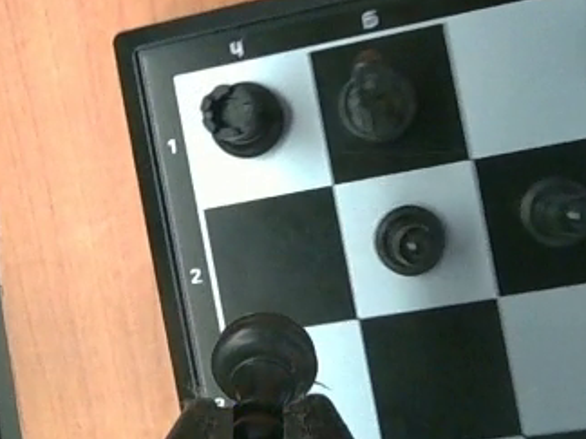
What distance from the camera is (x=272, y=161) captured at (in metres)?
0.166

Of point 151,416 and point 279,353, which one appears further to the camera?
point 151,416

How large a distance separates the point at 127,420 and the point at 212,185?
71mm

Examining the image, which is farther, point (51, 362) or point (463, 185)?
point (51, 362)

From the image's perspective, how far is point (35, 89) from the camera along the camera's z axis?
0.189 m

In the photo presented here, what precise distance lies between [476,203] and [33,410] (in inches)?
5.15

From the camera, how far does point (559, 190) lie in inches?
5.83

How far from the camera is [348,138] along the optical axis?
0.538ft

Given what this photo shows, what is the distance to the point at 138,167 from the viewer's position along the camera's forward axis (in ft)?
0.562

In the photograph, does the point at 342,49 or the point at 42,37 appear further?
the point at 42,37

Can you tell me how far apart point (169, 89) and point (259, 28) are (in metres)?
0.026

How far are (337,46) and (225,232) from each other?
51 millimetres

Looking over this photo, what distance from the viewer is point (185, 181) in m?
0.169

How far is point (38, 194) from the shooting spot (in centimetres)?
19.0

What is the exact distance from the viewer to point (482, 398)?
16.4 cm

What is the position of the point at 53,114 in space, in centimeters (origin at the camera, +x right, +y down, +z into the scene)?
(-6.5, -2.9, 18.9)

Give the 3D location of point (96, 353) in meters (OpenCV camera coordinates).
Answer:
(-0.053, 0.036, 0.191)
